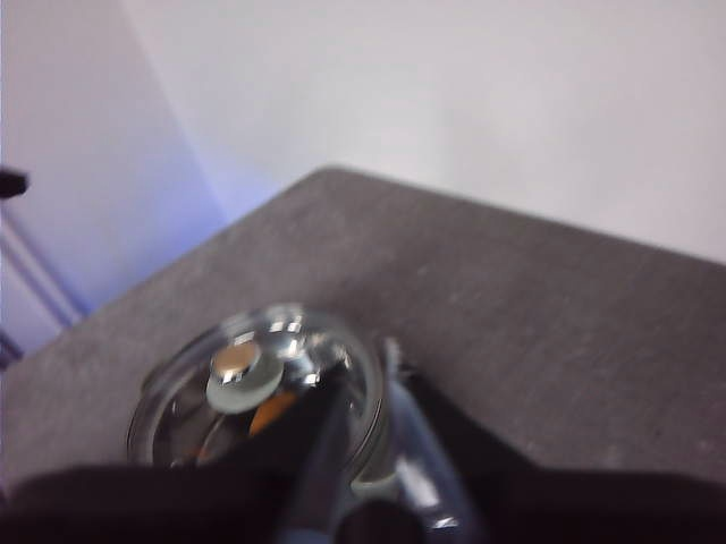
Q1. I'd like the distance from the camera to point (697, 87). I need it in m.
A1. 0.559

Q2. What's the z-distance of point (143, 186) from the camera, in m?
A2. 1.311

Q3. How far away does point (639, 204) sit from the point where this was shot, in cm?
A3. 69.3

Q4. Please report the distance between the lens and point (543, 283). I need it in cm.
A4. 69.9

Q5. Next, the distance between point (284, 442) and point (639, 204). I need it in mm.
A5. 724

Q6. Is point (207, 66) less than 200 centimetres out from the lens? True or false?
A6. True

